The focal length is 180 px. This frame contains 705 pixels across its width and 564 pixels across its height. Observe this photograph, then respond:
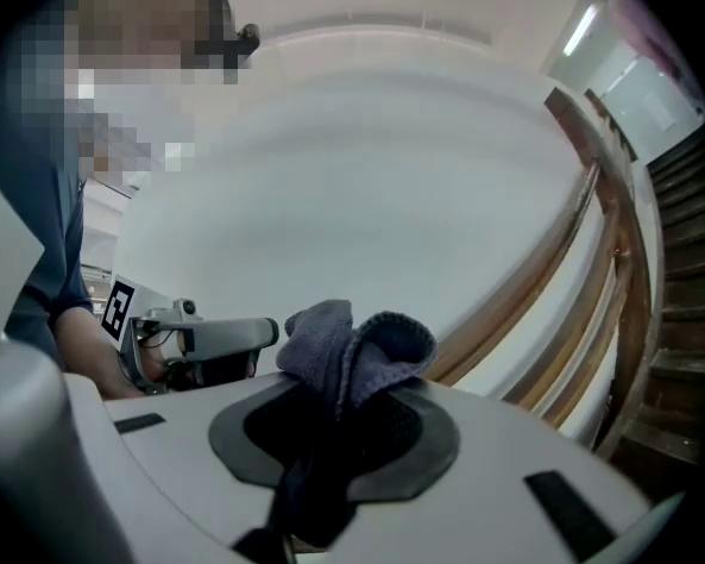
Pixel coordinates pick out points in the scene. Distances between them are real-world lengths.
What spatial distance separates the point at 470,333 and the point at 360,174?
40.0cm

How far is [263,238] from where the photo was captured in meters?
0.382

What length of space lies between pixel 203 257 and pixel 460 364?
608mm

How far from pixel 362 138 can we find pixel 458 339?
20.28 inches

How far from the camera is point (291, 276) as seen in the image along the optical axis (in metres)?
0.368

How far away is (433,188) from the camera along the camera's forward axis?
37.7cm

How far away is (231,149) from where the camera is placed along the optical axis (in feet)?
1.392

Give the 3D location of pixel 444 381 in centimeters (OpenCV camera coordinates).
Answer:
(14.1, 15.1, 23.9)

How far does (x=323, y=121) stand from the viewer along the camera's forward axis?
0.414 m

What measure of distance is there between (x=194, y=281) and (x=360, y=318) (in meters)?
0.443

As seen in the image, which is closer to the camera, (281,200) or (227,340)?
(227,340)

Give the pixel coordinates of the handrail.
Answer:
(537, 273)

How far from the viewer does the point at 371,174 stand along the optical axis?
0.387m

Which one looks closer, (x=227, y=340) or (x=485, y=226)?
(x=227, y=340)

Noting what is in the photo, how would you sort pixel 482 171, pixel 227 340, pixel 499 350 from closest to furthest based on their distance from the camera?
pixel 227 340 → pixel 499 350 → pixel 482 171

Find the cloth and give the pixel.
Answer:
[350,344]

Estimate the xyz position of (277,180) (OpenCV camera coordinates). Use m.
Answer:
(-0.188, -0.259, 0.398)

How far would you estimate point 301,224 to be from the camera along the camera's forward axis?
1.250 feet

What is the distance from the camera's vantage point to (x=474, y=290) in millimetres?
346
